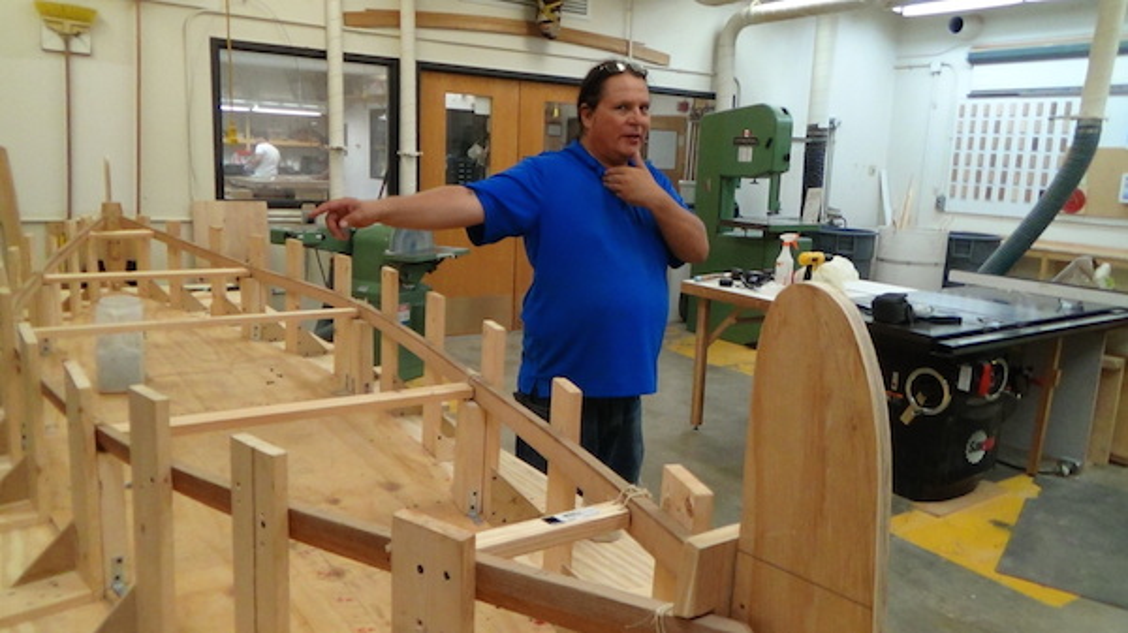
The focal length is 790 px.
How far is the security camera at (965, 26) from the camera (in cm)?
769.9
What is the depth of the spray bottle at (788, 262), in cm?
406.2
